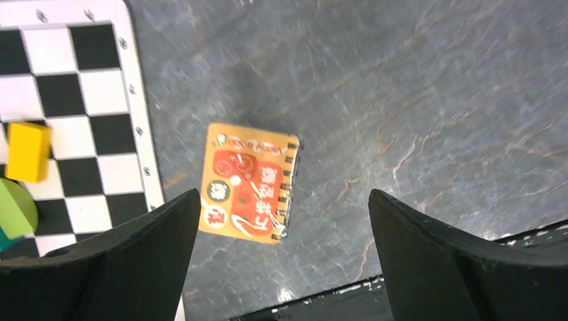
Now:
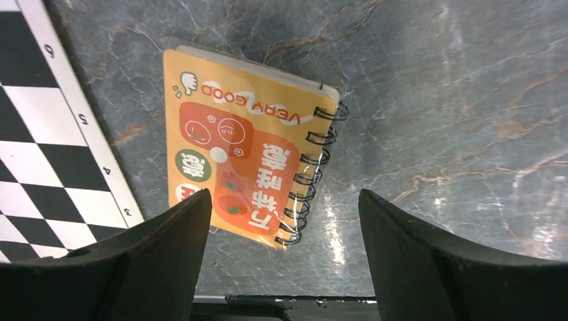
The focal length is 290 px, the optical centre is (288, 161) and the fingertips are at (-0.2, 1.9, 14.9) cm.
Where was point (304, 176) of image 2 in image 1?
[286, 183]
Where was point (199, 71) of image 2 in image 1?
[228, 132]
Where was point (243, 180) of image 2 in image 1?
[250, 194]
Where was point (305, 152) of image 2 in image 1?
[285, 169]
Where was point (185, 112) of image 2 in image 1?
[217, 156]
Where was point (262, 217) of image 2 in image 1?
[262, 220]
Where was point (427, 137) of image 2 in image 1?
[345, 156]
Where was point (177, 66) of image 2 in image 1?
[215, 131]
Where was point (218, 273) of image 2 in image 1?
[225, 293]
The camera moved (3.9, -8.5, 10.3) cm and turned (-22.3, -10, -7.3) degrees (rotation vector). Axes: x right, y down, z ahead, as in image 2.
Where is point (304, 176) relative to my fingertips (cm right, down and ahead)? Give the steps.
Same point in image 1: (286, 183)
Lens distortion: small
With the camera's turn undone = (286, 183) rotated by (22.3, 10, 7.3) degrees = (343, 69)
Disparity in y = 69 − 176 = -107 px
Pixels from centre = 69 − 161 = -92 px
Depth = (focal length × move down − pixels from centre × move ahead) / disparity = (290 × (-8.5) − (-92) × 10.3) / (-107) = (-2465 − (-947.6)) / (-107) = -1517.4 / (-107) = 14.2 cm
Right of the camera = (x − centre x) × depth / focal length = (304 − 288) × 14.2 / 290 = 0.8 cm
Down from the camera = (y − centre y) × depth / focal length = (176 − 161) × 14.2 / 290 = 0.7 cm
From the fingertips = (right, down, depth) − fingertips = (0.8, 0.7, 14.2) − (-0.2, 1.9, 14.9) = (1.0, -1.2, -0.7) cm
If I closed now, would that point be between the fingertips? maybe
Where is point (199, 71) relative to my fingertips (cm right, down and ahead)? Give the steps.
Same point in image 1: (228, 132)
Lens distortion: small
With the camera's turn undone = (228, 132) rotated by (22.3, 10, 7.3) degrees = (288, 3)
Disparity in x = 288 − 199 = 89 px
Pixels from centre = 288 − 288 = 0 px
Depth = (focal length × move right − pixels from centre × move ahead) / disparity = (290 × 3.9 − 0 × 10.3) / 89 = (1131 − 0) / 89 = 1131 / 89 = 12.7 cm
Right of the camera = (x − centre x) × depth / focal length = (199 − 288) × 12.7 / 290 = -3.9 cm
Down from the camera = (y − centre y) × depth / focal length = (71 − 161) × 12.7 / 290 = -3.9 cm
From the fingertips = (right, down, depth) − fingertips = (-3.9, -3.9, 12.7) − (-0.2, 1.9, 14.9) = (-3.7, -5.8, -2.2) cm
If I closed now, would that point be between the fingertips? no
